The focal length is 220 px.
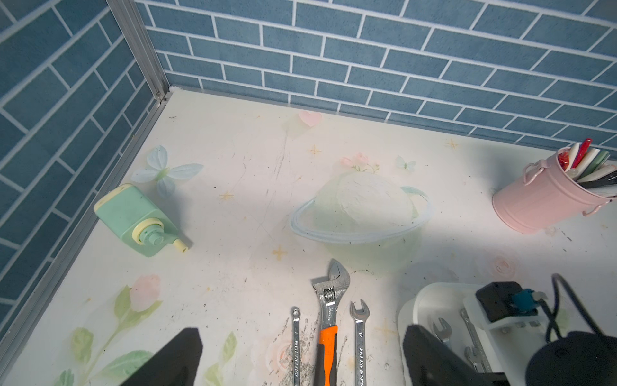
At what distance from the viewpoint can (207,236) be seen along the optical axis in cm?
34.3

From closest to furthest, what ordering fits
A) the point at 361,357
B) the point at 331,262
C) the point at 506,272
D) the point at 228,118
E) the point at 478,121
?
the point at 361,357 < the point at 331,262 < the point at 506,272 < the point at 228,118 < the point at 478,121

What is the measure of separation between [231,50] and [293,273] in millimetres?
449

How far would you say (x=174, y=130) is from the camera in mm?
440

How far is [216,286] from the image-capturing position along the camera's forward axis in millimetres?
311

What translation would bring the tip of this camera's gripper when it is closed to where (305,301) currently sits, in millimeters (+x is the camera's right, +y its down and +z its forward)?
(4, 79, 218)

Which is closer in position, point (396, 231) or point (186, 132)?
point (396, 231)

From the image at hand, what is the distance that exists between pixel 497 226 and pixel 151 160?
25.95 inches

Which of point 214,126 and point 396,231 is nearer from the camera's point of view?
point 396,231

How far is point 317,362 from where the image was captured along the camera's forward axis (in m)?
0.274

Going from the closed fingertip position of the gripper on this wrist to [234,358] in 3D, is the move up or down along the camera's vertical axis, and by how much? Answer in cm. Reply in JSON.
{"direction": "down", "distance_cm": 13.1}

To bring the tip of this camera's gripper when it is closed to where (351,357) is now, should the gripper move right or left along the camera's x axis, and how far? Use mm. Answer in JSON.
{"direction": "right", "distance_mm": 66}

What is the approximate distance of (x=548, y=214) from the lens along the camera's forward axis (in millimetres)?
357

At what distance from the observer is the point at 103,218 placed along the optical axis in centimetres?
26.2

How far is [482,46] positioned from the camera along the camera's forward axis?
403 mm

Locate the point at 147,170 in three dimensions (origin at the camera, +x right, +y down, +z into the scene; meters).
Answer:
(-0.278, -0.060, 0.390)

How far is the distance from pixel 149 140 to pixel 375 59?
47.5cm

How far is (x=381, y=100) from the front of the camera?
0.511 m

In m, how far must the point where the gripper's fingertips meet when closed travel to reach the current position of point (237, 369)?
0.237

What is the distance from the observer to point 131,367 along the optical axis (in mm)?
260

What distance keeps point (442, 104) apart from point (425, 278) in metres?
0.384

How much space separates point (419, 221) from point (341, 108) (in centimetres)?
31.4

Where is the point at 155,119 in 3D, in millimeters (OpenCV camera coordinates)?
(-303, -167, 448)

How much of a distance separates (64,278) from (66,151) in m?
0.189

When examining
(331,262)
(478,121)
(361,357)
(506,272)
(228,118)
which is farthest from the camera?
(478,121)

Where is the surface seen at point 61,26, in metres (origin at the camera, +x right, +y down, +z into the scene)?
(-0.359, -0.251, 0.324)
